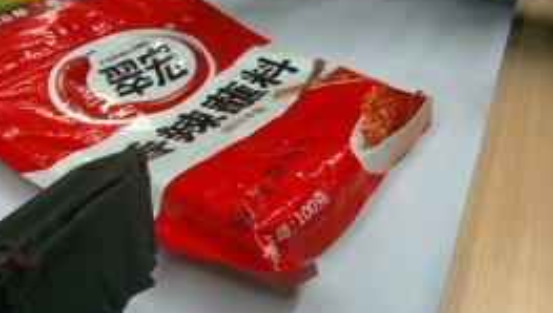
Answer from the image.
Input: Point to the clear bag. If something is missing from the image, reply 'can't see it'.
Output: can't see it
